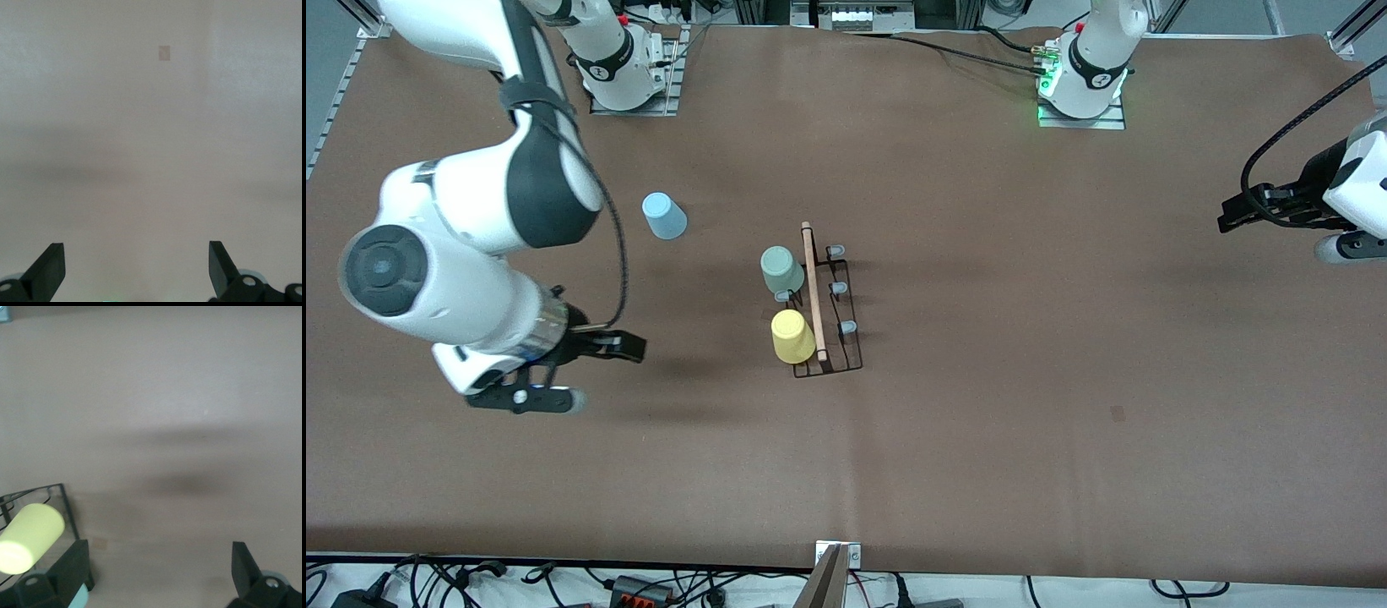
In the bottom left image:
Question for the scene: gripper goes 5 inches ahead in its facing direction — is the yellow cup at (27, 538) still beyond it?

yes

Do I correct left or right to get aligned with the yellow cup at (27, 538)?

left

